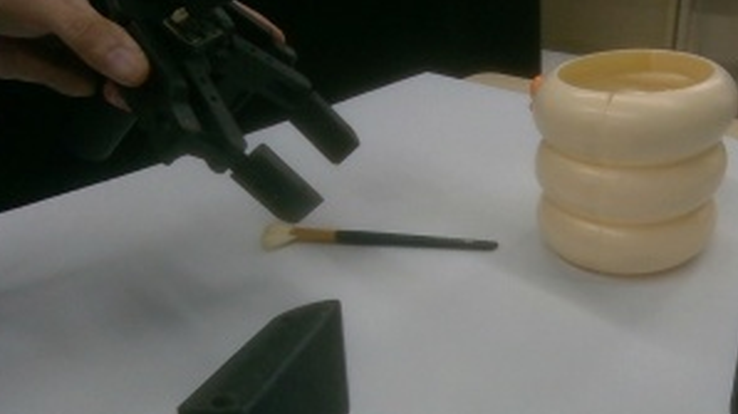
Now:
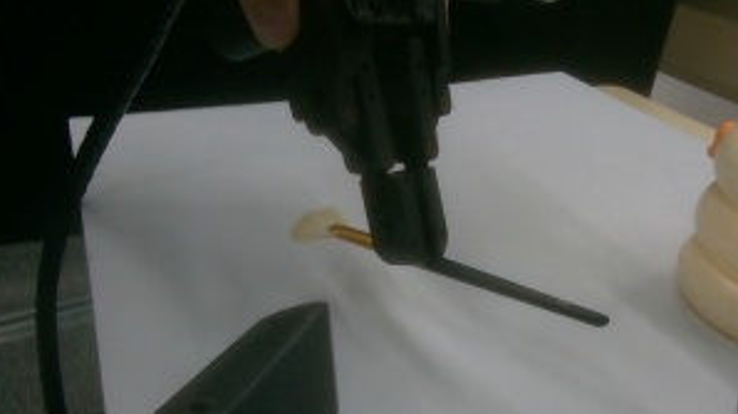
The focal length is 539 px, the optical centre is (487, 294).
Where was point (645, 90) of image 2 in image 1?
[527, 70]
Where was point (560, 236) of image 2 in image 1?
[433, 223]
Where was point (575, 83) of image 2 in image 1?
[443, 79]
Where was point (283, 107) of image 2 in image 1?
[152, 171]
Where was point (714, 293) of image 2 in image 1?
[569, 236]
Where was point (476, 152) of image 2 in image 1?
[348, 166]
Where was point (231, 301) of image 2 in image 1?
[109, 365]
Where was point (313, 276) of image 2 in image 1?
[190, 321]
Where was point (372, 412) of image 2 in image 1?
out of view
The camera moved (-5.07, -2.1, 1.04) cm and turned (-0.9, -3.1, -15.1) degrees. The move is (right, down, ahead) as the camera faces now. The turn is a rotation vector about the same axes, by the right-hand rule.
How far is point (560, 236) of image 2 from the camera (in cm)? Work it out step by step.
In image 1: (433, 223)
Lens distortion: small
Without the rotation = (433, 223) rotated by (0.9, 3.1, 15.1) degrees = (483, 207)
Parallax in x = 483 − 560 = -77 px
Pixels from centre = 483 − 487 = -4 px
Depth = (focal length × move right − pixels from centre × move ahead) / parallax = (539 × (-5.07) − (-4) × 1.04) / (-77) = (-2732.73 − (-4.16)) / (-77) = -2728.57 / (-77) = 35.4 cm
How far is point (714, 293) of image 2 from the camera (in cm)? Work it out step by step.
In image 1: (569, 236)
Lens distortion: small
Without the rotation = (569, 236) rotated by (0.9, 3.1, 15.1) degrees = (613, 254)
Parallax in x = 613 − 714 = -101 px
Pixels from centre = 613 − 487 = 126 px
Depth = (focal length × move right − pixels from centre × move ahead) / parallax = (539 × (-5.07) − 126 × 1.04) / (-101) = (-2732.73 − 131.04) / (-101) = -2863.77 / (-101) = 28.4 cm
